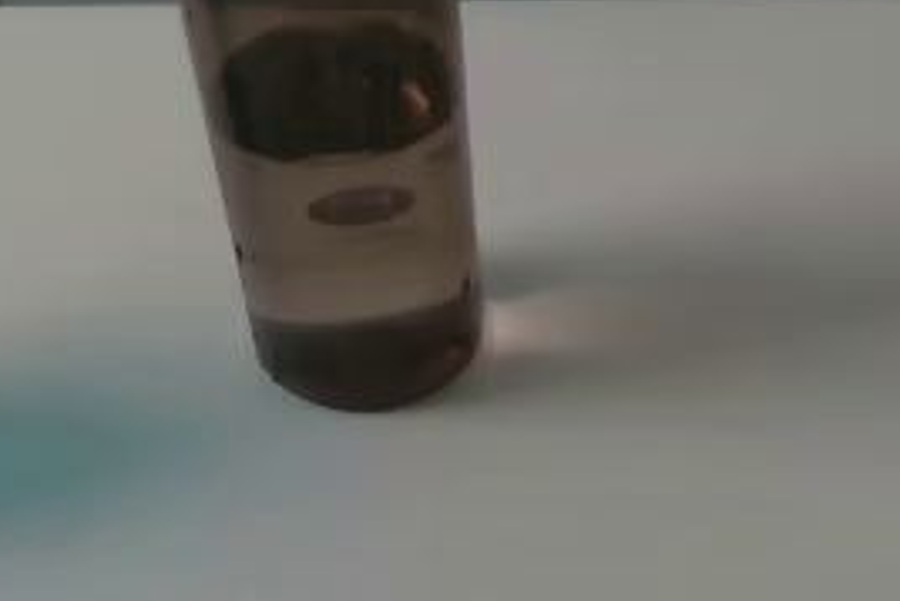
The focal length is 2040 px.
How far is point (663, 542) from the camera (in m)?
0.491
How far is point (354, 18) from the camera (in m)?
0.448
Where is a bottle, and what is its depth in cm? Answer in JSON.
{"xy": [313, 119], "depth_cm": 46.5}
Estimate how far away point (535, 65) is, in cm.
63.0
